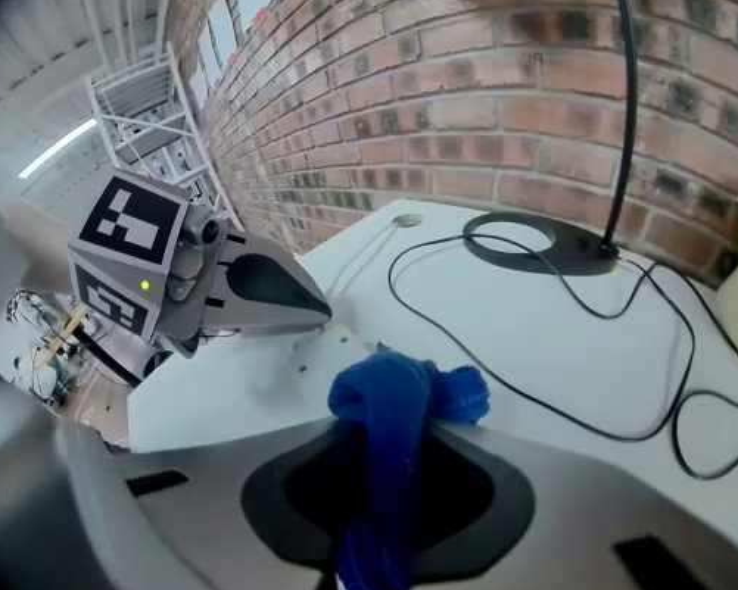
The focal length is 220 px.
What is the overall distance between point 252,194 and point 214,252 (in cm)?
124.2

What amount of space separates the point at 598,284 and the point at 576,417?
168 mm

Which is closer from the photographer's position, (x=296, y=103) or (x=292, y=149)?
(x=296, y=103)

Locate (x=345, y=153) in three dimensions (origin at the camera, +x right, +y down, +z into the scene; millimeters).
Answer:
(-64, -349, 499)

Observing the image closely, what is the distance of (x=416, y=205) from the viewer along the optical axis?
422 mm

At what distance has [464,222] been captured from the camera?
32.9 cm

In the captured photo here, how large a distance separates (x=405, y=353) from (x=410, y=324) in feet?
0.109

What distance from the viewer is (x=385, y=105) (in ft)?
1.144

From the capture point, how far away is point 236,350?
23.5 centimetres

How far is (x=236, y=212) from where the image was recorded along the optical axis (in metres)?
1.642

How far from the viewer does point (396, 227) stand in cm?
36.6

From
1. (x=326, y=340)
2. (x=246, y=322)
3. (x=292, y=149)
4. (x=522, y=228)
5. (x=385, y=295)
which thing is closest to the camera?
(x=246, y=322)

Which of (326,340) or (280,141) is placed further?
(280,141)

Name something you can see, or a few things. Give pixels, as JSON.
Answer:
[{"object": "crumpled blue cloth", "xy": [405, 396]}]

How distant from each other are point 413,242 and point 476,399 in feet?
0.845

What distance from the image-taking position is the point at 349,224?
0.675 metres

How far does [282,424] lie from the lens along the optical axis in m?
0.161

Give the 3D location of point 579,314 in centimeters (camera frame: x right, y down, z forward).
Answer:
(20.3, 1.8, 16.0)
